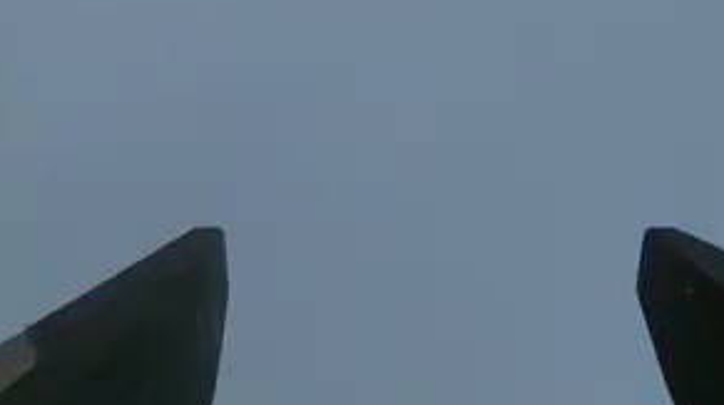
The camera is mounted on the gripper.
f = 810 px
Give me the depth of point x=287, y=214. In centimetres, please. 23.9
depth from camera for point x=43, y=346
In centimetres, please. 7.2
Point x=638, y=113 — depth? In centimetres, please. 27.0
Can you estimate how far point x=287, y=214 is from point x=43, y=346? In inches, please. 6.6
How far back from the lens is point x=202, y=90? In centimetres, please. 22.8
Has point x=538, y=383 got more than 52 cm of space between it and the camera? Nope.
